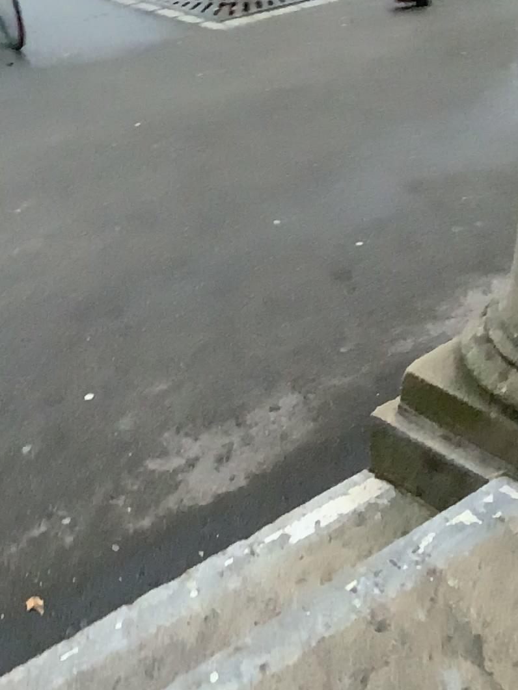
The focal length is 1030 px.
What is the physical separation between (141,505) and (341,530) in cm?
48

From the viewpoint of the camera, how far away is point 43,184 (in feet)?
13.4

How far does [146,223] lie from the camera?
373cm

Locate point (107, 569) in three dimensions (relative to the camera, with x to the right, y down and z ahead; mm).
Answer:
(-318, 470, 2123)

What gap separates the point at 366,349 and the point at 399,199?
1.08m

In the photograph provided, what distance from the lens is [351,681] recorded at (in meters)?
1.59

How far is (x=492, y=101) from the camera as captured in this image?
470 centimetres

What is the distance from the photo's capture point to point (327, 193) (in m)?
3.88

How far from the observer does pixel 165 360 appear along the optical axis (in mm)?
2889

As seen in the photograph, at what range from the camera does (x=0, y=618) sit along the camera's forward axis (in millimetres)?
2006

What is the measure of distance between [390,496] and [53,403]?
0.97m

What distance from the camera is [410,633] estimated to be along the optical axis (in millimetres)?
1680

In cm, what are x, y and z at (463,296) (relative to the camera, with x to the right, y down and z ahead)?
(61, -14, 313)

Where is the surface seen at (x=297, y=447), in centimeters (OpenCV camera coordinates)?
(9, 25, 249)

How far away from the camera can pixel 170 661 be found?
1843mm
